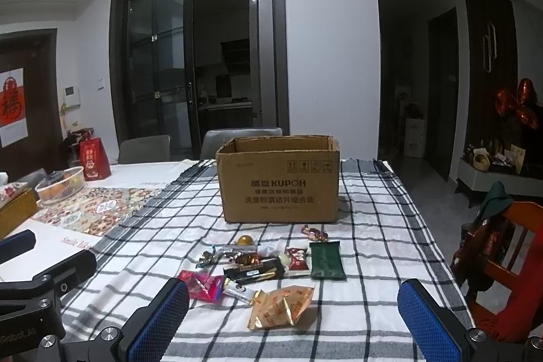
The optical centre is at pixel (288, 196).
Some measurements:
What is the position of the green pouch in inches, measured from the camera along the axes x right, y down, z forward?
2.0, 3.5, 15.5

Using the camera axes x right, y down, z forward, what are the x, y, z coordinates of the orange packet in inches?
-0.6, 4.8, 11.1

